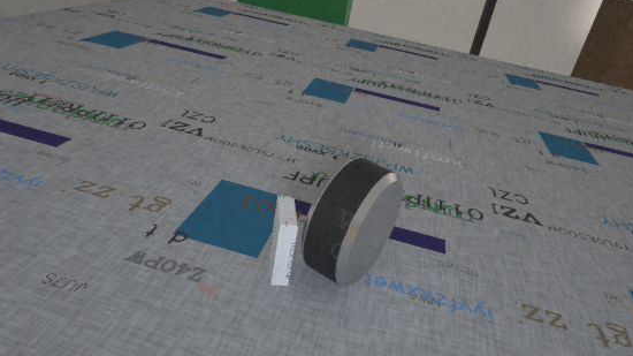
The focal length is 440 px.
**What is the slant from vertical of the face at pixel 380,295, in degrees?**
90

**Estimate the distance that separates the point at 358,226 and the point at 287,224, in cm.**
4.6

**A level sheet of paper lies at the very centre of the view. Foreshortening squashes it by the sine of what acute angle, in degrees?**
30

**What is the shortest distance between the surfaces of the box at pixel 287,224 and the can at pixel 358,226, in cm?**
0.4

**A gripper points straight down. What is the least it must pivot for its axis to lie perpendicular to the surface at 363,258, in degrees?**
90

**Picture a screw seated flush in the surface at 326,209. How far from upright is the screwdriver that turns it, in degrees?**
56

